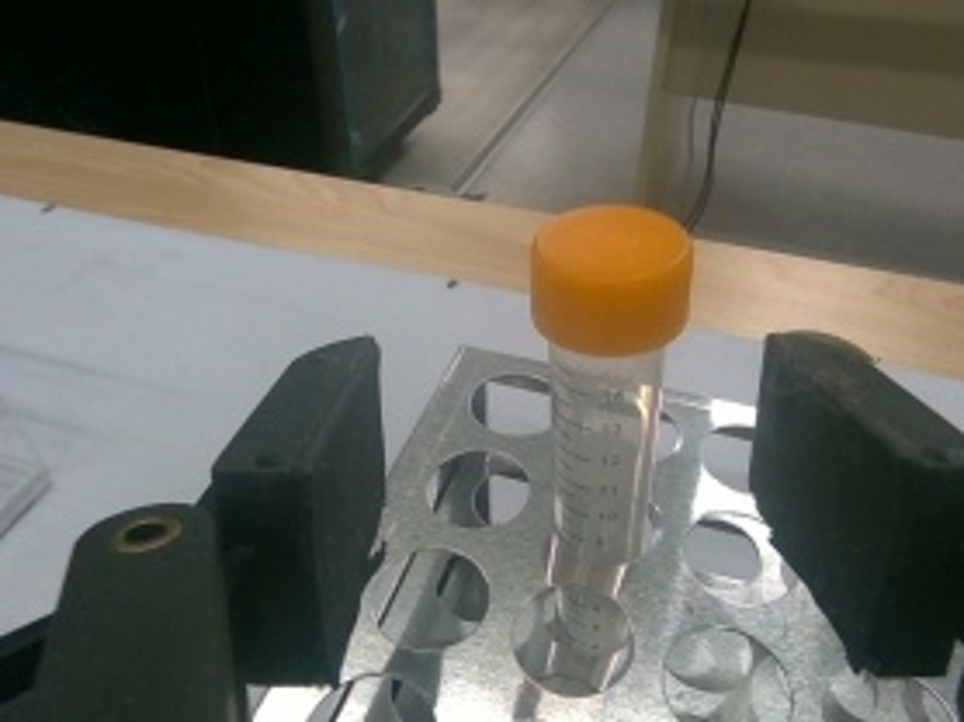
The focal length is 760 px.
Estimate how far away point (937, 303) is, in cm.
34.0
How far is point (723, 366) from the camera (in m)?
0.28
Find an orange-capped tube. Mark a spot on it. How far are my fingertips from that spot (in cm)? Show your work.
Where the fingertips would meet: at (575, 446), depth ≈ 11.2 cm
Orange-capped tube: at (612, 251), depth ≈ 9.7 cm
Forward = object depth − fingertip depth = 9.7 − 11.2 = -1.5 cm
Right of the fingertips ≈ 0.4 cm
Down from the fingertips ≈ -2.6 cm
Distance = √(forward² + right² + down²) = √((-1.5)² + 0.4² + (-2.6)²) = 3.0 cm
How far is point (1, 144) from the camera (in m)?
0.44
